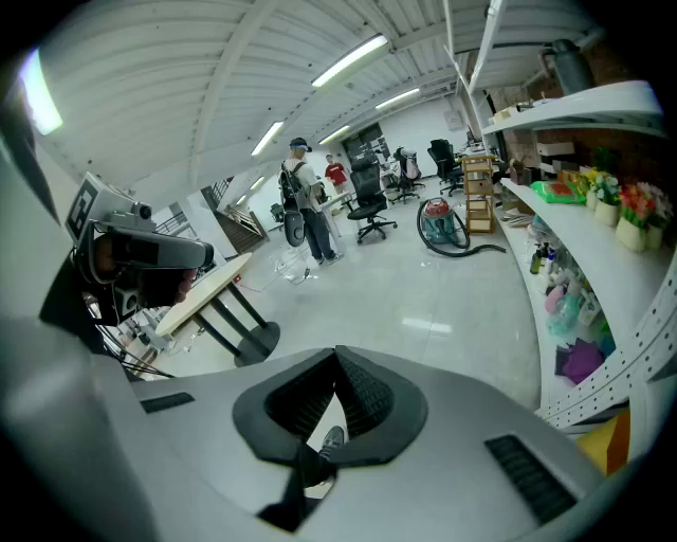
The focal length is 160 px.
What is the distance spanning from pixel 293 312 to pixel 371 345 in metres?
1.006

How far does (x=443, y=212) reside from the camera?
133.4 centimetres

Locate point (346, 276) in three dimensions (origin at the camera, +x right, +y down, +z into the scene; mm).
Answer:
(126, 93, 1891)

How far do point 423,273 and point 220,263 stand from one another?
4.399 meters

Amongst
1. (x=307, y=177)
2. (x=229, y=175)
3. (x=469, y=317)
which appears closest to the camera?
(x=469, y=317)

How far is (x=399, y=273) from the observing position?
4.992ft

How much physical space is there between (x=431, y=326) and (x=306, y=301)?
1312mm

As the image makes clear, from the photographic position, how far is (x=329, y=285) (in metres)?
1.891

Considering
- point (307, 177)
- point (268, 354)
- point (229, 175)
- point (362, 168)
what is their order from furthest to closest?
point (229, 175) > point (362, 168) > point (307, 177) > point (268, 354)

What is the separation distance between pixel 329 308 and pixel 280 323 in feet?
1.946

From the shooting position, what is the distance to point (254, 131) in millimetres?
2618

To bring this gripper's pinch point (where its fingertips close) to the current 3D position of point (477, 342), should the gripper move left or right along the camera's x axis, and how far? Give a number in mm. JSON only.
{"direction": "right", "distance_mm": 830}

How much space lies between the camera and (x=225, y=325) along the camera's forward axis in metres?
2.144

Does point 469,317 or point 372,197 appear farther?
point 372,197

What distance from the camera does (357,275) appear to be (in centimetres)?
180.7

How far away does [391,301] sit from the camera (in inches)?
50.67

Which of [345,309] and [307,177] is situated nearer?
[345,309]

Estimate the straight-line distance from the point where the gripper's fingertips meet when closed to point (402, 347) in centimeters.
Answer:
103.3

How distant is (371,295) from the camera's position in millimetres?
1447

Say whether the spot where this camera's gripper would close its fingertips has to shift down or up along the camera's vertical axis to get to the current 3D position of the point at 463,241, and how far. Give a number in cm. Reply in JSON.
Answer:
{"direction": "up", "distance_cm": 33.8}

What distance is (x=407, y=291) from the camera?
4.225 feet

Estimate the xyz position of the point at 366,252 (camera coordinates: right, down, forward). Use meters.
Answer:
(0.421, -0.226, 2.169)

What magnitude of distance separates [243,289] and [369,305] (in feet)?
9.367

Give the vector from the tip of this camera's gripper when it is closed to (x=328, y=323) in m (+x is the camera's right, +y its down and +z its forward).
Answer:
(-0.059, 0.434, 1.285)

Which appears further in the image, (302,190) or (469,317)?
(302,190)

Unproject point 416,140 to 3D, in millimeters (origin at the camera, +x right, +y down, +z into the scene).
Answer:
(2762, -4422, 4292)

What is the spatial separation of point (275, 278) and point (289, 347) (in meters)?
1.693
